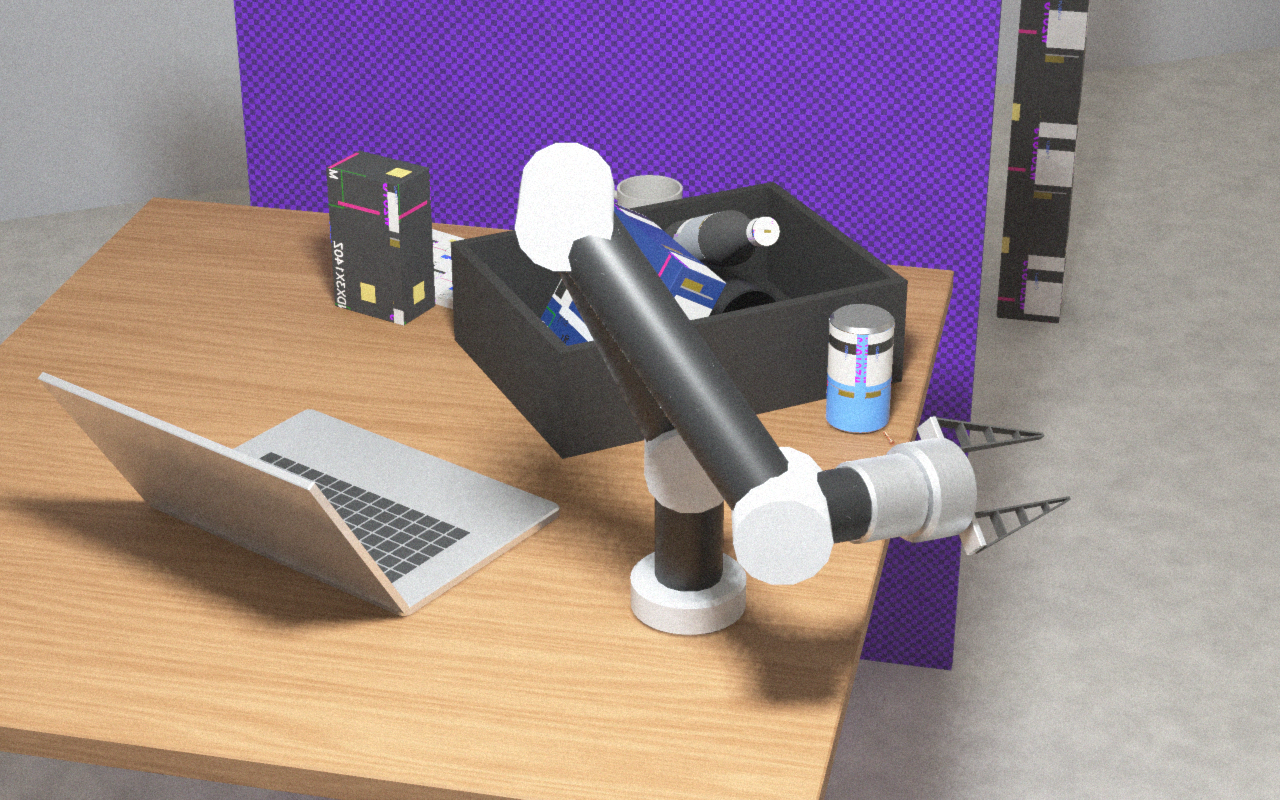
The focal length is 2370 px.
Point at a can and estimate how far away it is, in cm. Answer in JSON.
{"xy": [859, 368], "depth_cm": 241.0}
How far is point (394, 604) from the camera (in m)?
2.131
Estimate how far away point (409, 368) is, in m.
2.583
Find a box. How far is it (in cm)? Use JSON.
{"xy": [381, 237], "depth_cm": 263.9}
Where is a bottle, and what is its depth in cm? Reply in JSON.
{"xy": [724, 237], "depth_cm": 252.0}
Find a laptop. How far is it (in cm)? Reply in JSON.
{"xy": [292, 521], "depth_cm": 208.7}
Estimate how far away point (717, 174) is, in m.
3.191
